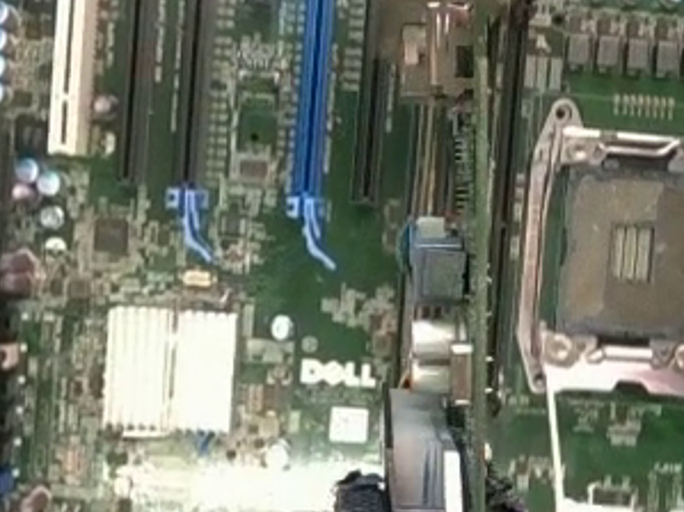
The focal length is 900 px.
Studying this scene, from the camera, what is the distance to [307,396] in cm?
32.0

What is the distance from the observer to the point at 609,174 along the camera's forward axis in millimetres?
311

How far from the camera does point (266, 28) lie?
31.1cm

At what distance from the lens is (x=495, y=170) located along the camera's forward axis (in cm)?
31.2

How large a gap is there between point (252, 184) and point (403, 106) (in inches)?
2.32

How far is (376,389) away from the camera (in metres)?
0.319

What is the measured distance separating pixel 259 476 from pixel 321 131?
124 mm

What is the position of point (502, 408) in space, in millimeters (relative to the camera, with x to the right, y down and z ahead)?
(57, 54, 319)

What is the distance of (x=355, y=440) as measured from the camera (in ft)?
1.052

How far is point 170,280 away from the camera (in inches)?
12.50

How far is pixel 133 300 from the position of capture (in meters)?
0.318

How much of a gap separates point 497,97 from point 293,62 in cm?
7.2

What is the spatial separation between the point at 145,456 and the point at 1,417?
0.052 meters

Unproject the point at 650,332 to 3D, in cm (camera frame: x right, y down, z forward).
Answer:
(10.9, 2.7, 31.4)
